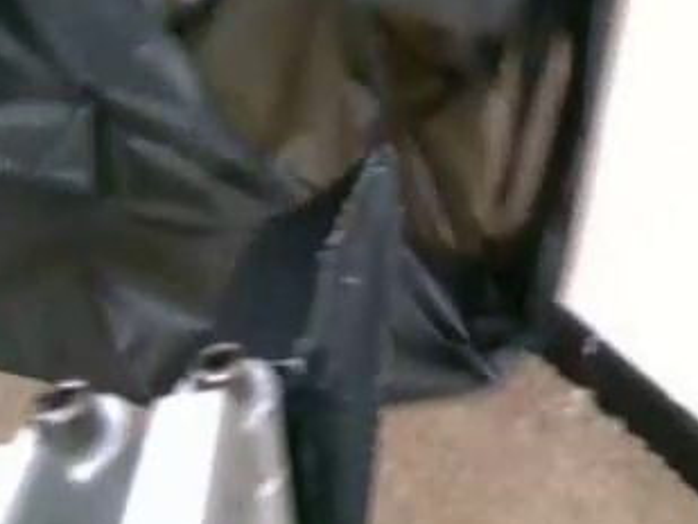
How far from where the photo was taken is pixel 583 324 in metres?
0.620

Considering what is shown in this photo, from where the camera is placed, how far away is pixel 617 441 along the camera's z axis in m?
0.628

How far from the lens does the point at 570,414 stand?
632 mm

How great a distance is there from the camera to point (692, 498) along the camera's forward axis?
613 mm

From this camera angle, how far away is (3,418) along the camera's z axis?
541mm

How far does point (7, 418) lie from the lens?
0.541 metres
